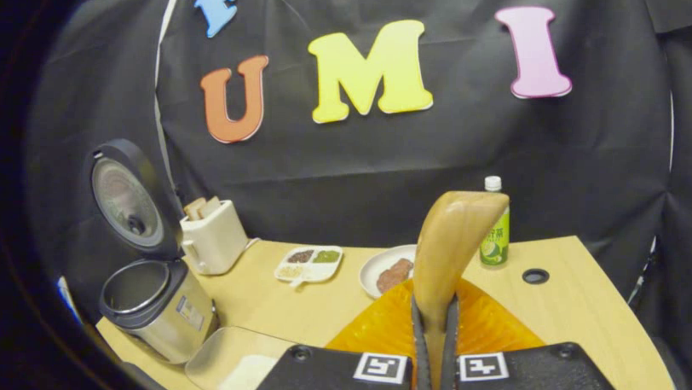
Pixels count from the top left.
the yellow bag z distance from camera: Not in frame
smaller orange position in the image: No smaller orange in this image
